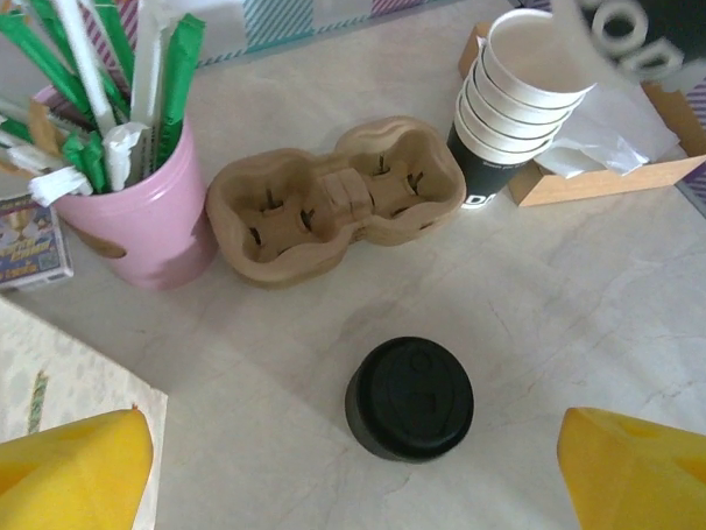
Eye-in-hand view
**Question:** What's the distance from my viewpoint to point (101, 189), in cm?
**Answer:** 27.2 centimetres

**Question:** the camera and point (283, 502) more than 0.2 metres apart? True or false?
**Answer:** true

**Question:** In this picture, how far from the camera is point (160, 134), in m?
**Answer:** 0.309 metres

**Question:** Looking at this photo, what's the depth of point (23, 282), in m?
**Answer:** 0.380 metres

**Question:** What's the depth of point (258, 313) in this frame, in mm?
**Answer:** 410 millimetres

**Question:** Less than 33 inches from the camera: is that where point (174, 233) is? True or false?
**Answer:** true

